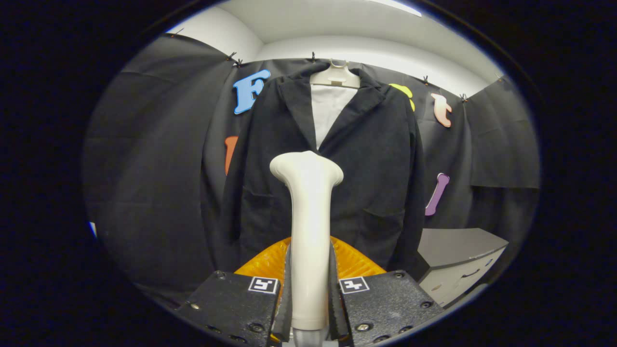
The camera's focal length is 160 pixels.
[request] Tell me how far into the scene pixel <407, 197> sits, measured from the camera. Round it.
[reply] The depth is 29 cm.
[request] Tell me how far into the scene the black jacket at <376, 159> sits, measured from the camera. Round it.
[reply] The depth is 28 cm.
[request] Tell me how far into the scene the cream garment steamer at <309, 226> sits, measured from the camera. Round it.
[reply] The depth is 12 cm.
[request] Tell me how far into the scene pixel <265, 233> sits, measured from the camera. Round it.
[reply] The depth is 29 cm.
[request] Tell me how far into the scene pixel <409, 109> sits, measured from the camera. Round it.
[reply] The depth is 30 cm.
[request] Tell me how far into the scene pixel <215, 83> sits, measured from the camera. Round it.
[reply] The depth is 68 cm.
